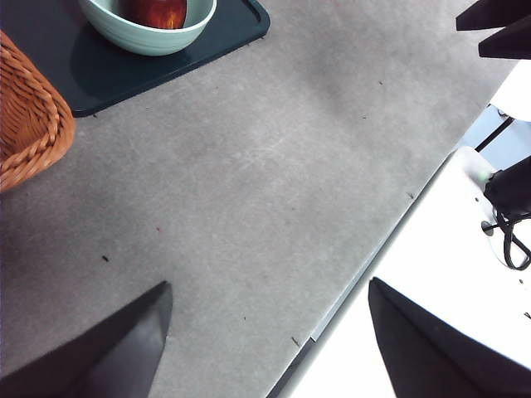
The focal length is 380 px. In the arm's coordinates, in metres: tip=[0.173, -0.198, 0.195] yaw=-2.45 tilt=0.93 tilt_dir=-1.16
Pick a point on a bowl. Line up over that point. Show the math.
Bowl: at (142, 37)
Where the gripper would land: (186, 360)
Gap right in the image ~ -0.073 m
Gap up in the image ~ 0.237 m
Image right, in the arm's axes = (cos(yaw), sin(yaw)) = (cos(-2.45), sin(-2.45)) = (-0.770, -0.638)
Image up, in the arm's axes = (-sin(yaw), cos(yaw)) = (0.638, -0.770)
Move = gap right * image right + gap up * image up = -0.073 * (-0.770, -0.638) + 0.237 * (0.638, -0.770) = (0.207, -0.136) m
Target = tip + move = (0.173, -0.198) + (0.207, -0.136) = (0.380, -0.334) m
Distance to move = sqrt(0.207**2 + (-0.136)**2) = 0.248 m
Already lined up (within 0.02 m)? 0.248 >= 0.02, so no
